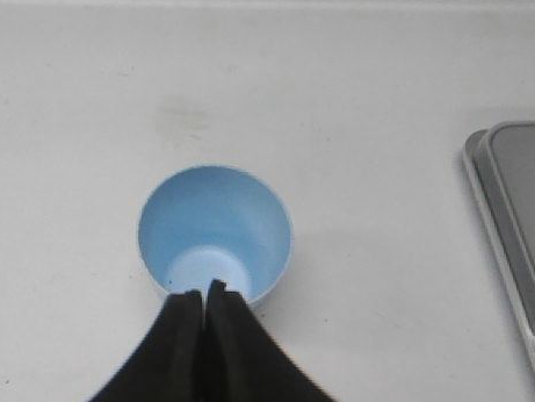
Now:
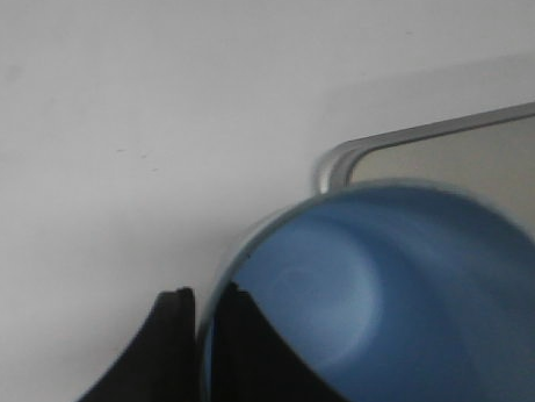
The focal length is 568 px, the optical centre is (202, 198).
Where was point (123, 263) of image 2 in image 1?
[299, 196]
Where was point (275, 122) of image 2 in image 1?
[423, 121]
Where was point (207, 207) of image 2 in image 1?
[367, 169]
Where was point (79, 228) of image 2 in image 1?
[268, 168]
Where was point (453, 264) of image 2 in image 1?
out of view
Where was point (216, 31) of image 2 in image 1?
[378, 61]
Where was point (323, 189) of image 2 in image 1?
[463, 167]
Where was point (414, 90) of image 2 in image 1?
[534, 113]
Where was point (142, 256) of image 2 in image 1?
[314, 194]
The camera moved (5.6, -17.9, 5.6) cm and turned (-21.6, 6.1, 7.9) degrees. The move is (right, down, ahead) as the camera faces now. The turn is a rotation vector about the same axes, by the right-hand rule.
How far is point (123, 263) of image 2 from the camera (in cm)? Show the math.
Same point in image 1: (299, 196)
Lens distortion: small
With the camera's turn undone = (299, 196) rotated by (21.6, -6.1, -7.9) degrees = (226, -38)
Disparity in y = -38 - 263 = -301 px
Pixels from centre = -38 - 198 = -236 px
Depth = (focal length * move down - pixels from centre * move ahead) / disparity = (568 * (-17.9) - (-236) * 5.6) / (-301) = (-10167.2 - (-1321.6)) / (-301) = -8845.6 / (-301) = 29.4 cm
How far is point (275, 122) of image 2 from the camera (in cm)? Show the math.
Same point in image 1: (423, 121)
Lens distortion: small
With the camera's turn undone = (423, 121) rotated by (21.6, -6.1, -7.9) degrees = (352, -144)
Disparity in y = -144 - 122 = -266 px
Pixels from centre = -144 - 198 = -342 px
Depth = (focal length * move down - pixels from centre * move ahead) / disparity = (568 * (-17.9) - (-342) * 5.6) / (-266) = (-10167.2 - (-1915.2)) / (-266) = -8252 / (-266) = 31.0 cm
